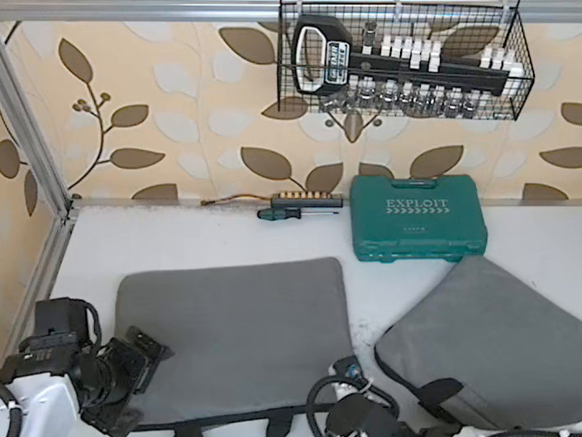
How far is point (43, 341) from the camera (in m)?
0.674
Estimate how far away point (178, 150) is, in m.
1.180
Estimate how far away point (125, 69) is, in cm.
104.3
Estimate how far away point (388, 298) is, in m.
1.077
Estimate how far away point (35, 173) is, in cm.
119.0
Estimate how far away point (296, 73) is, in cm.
89.0
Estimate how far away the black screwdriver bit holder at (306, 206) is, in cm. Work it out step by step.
Physical span ≈ 15.3 cm
Edge pixels: (268, 206), (345, 206)
Span in pixels = 345 - 268 = 77 px
Focal length ≈ 610 px
Depth = focal length × physical span / span in pixels = 610 × 15.3 / 77 = 121.2 cm
